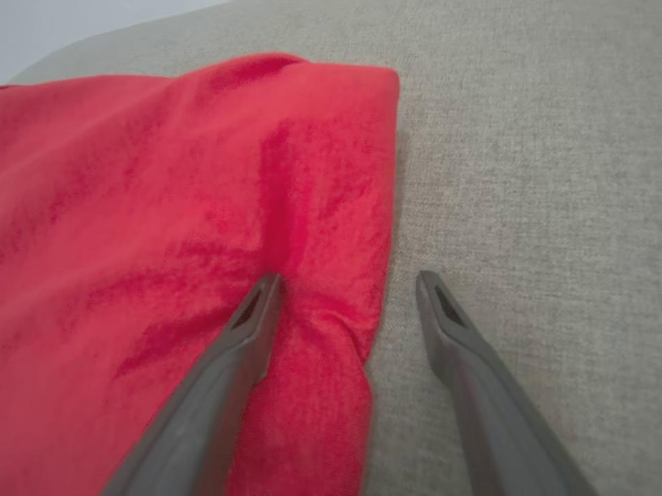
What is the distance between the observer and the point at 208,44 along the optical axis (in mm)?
242

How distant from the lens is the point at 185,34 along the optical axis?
26.5cm

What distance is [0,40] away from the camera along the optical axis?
67.8 cm

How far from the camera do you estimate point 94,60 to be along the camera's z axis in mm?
308
